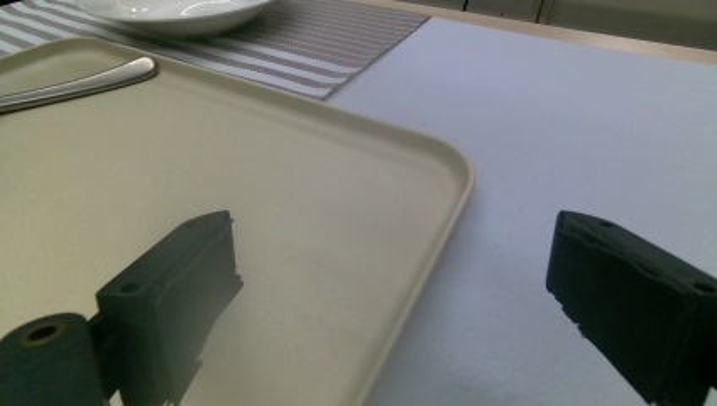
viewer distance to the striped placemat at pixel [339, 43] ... 32.9cm.
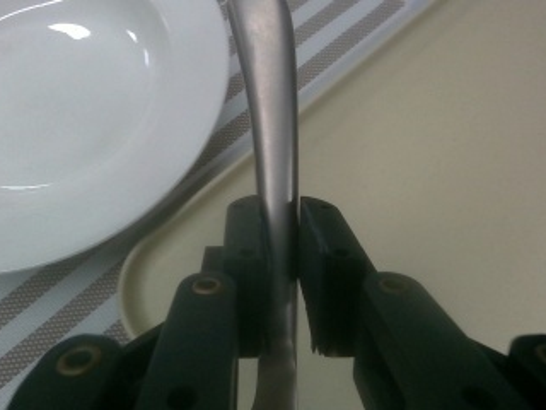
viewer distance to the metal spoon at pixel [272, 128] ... 9.3cm.
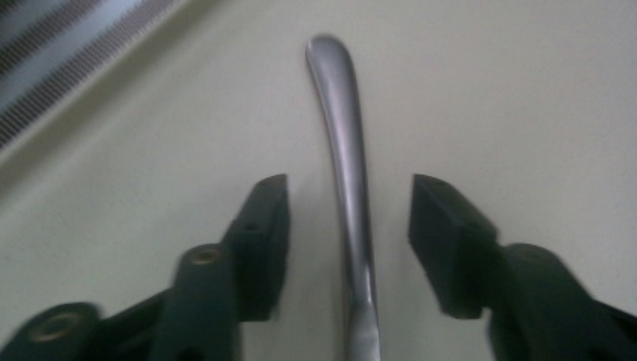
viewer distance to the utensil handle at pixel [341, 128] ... 12.9cm.
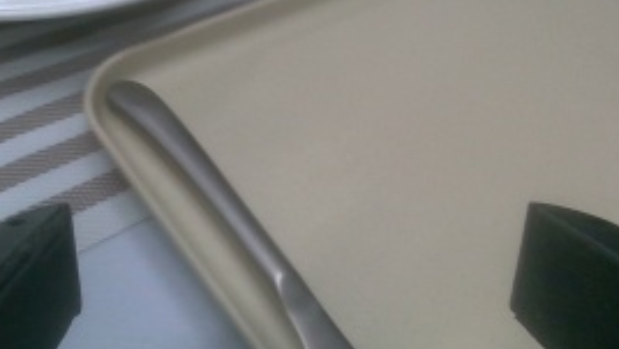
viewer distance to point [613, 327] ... 7.6cm.
